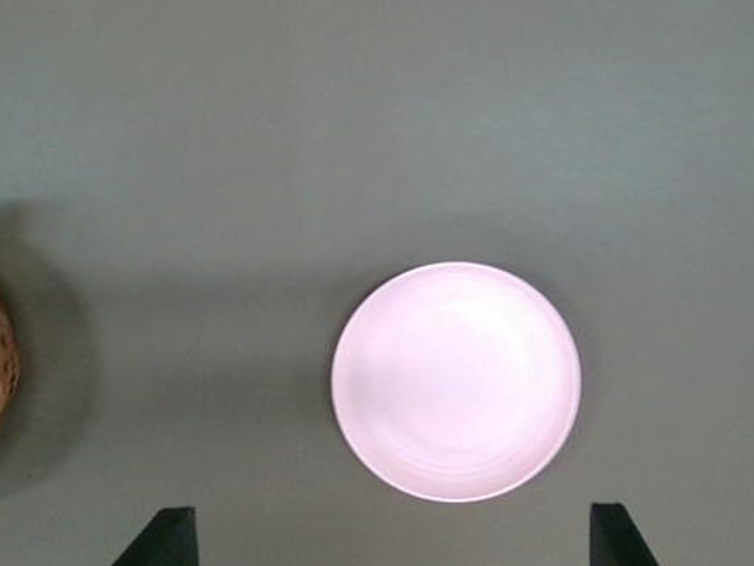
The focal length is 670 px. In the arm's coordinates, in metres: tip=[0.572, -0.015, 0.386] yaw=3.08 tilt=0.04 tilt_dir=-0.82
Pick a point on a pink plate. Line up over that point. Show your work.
Pink plate: at (455, 375)
Where the gripper would land: (433, 305)
Error right in the picture ≈ 0.017 m
Error up in the picture ≈ -0.059 m
Picture right, in the arm's axes = (cos(yaw), sin(yaw)) = (cos(3.08), sin(3.08)) = (-0.998, 0.062)
Picture up, in the arm's axes = (-sin(yaw), cos(yaw)) = (-0.062, -0.998)
Move = error right × picture right + error up × picture up = 0.017 × (-0.998, 0.062) + (-0.059) × (-0.062, -0.998) = (-0.013, 0.060) m
Target = tip + move = (0.572, -0.015) + (-0.013, 0.060) = (0.559, 0.045) m
Length of the move = √((-0.013)² + 0.060²) = 0.061 m
Lined up before moving (within 0.02 m)? 0.061 ≥ 0.02, so no
